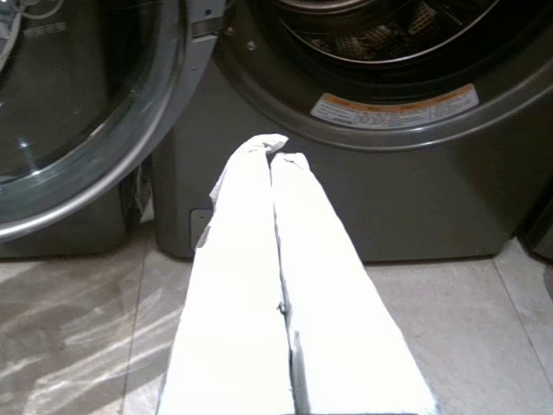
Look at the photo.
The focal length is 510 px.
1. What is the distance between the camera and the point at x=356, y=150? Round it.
Roughly 30 inches.
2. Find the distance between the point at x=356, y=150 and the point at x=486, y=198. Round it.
Roughly 11 inches.
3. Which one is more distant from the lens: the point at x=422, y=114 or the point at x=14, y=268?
The point at x=14, y=268.
